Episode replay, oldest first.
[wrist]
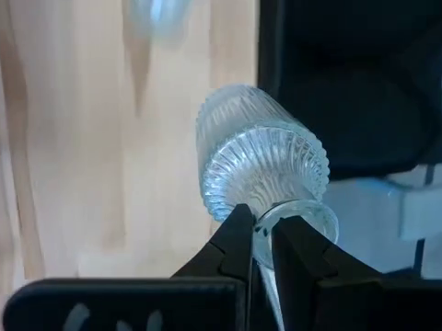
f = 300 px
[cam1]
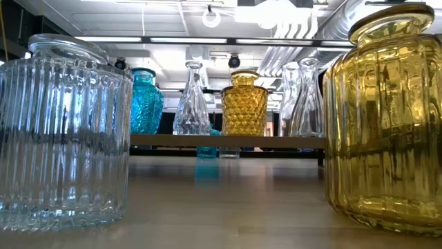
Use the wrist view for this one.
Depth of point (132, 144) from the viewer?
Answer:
It's roughly 11.5 inches from the lens.
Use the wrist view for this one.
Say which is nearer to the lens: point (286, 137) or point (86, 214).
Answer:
point (286, 137)
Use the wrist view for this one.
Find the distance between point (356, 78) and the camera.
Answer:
15.0 inches from the camera.
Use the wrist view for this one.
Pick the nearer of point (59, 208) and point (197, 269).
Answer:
Point (197, 269) is nearer.
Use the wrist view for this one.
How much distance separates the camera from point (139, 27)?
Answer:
Roughly 10.8 inches.
